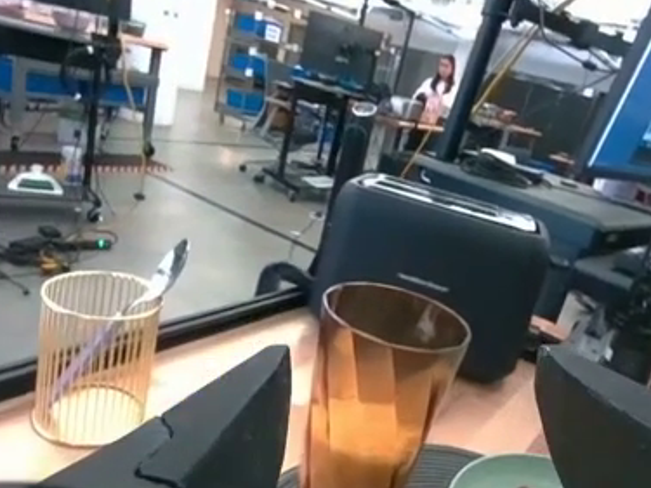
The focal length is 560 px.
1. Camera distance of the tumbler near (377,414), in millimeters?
Close to 307 millimeters.
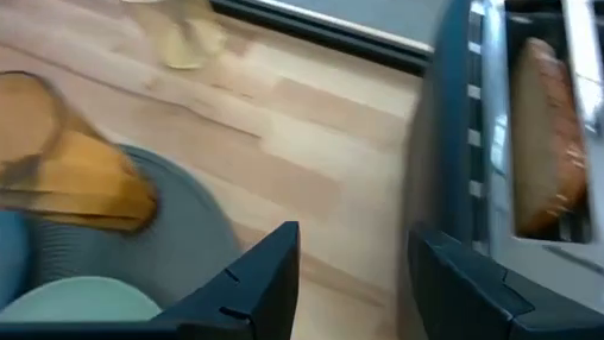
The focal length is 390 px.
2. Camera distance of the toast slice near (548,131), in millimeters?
Close to 174 millimeters.
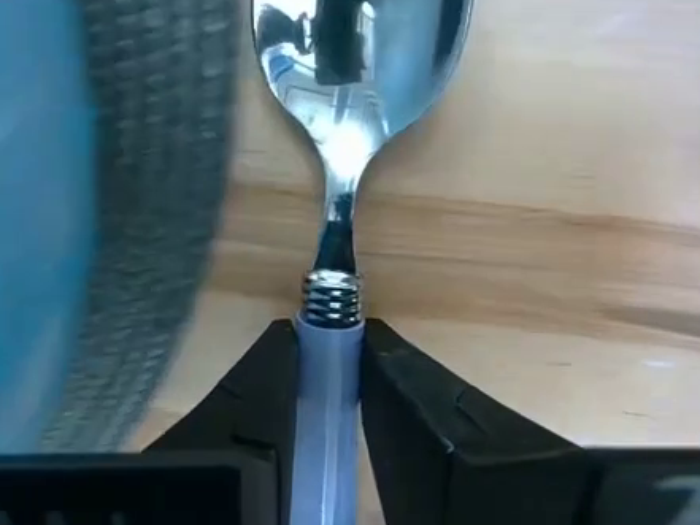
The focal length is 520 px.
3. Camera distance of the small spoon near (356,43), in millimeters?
Close to 87 millimeters.
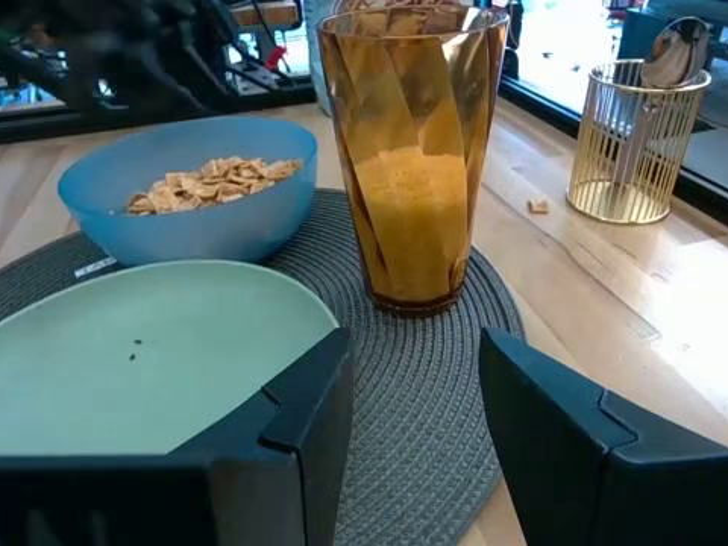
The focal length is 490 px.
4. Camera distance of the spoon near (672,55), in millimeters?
Close to 307 millimeters.
